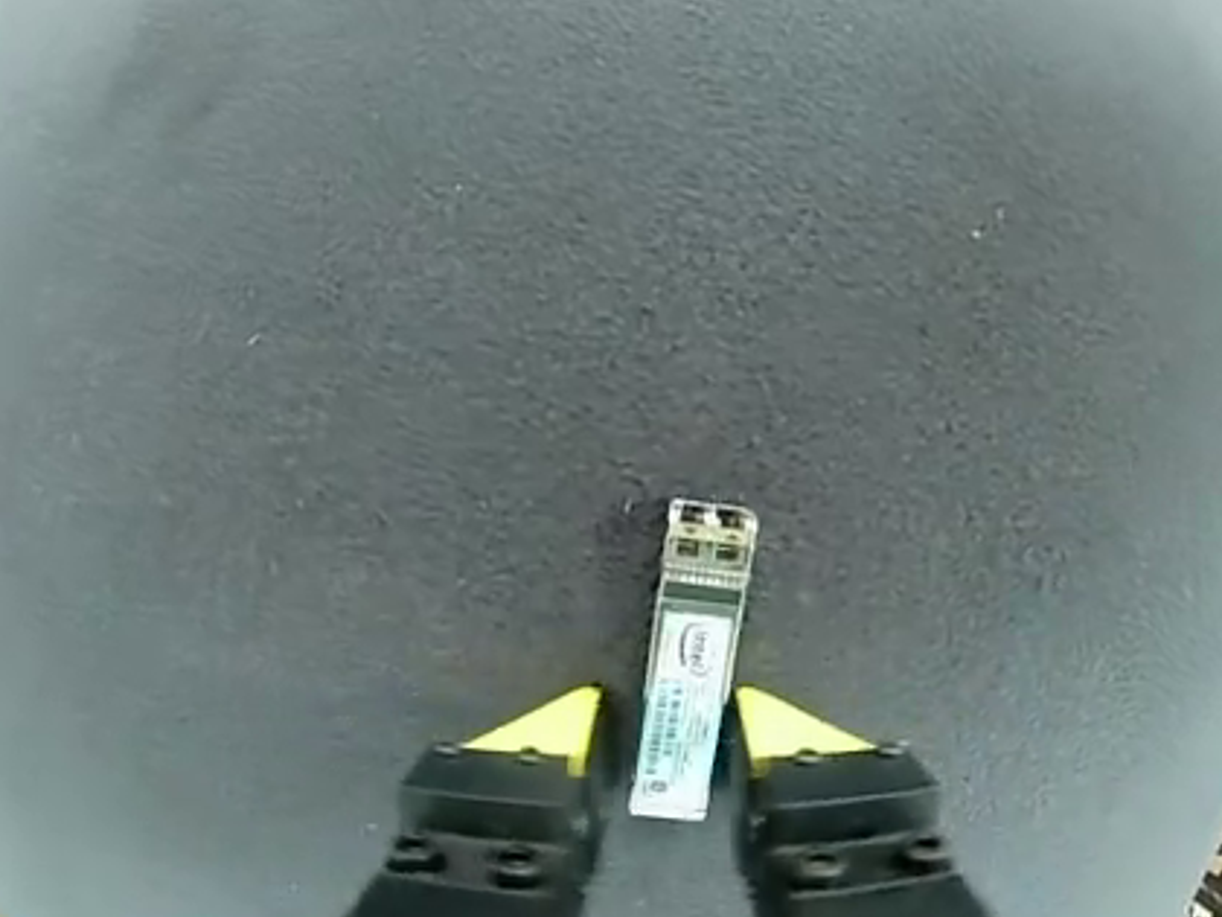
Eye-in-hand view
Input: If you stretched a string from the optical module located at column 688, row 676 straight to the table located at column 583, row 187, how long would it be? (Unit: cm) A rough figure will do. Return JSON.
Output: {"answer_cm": 9}
